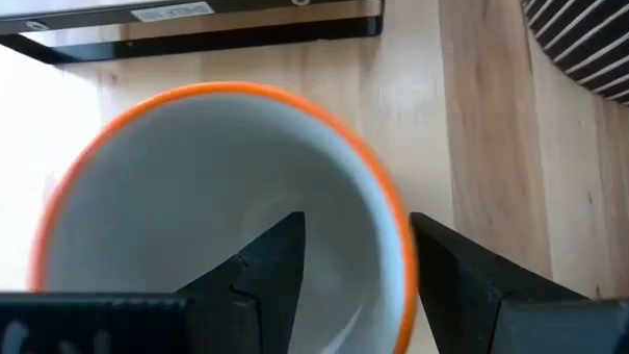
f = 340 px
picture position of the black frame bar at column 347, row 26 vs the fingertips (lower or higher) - higher
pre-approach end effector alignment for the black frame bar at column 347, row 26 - left 1 mm / up 66 mm
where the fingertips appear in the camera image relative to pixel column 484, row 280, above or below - above
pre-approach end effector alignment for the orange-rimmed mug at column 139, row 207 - left 69 mm / up 9 mm
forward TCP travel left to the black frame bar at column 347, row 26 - 99 mm
